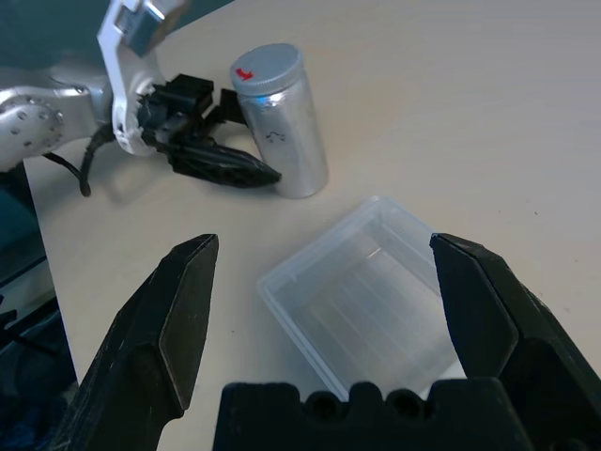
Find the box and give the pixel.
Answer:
(362, 301)

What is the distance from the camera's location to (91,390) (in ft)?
0.220

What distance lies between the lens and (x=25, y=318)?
4.191 feet

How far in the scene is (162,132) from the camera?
27.8 centimetres

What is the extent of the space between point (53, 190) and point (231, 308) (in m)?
0.277

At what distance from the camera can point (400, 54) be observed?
0.429 metres

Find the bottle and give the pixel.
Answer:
(283, 123)

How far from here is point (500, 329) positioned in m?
0.083

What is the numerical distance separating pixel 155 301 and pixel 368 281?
18.4cm

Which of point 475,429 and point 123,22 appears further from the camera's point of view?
point 123,22

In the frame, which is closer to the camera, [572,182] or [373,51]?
[572,182]

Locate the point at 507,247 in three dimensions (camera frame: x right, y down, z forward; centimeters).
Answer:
(14.0, 1.4, 24.3)

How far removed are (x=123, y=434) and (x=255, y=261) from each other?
0.214 m

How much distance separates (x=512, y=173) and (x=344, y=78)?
219mm

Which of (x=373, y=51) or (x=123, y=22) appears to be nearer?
(x=123, y=22)

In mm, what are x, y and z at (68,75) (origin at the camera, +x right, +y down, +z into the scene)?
(-181, -119, 292)

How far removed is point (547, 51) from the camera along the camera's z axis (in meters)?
0.367

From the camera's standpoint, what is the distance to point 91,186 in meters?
0.390

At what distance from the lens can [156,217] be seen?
0.338m
